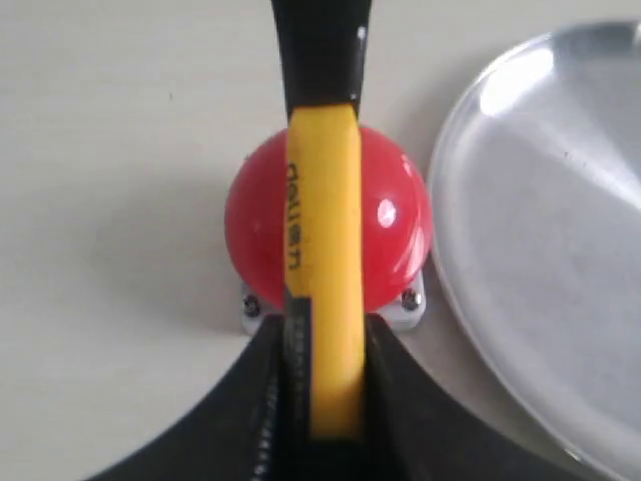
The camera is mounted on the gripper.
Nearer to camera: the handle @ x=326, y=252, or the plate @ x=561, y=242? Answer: The handle.
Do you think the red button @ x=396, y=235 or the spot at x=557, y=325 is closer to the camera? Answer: The red button @ x=396, y=235.
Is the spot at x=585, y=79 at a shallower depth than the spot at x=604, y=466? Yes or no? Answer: No.
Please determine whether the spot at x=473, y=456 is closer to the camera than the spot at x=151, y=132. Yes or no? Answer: Yes.
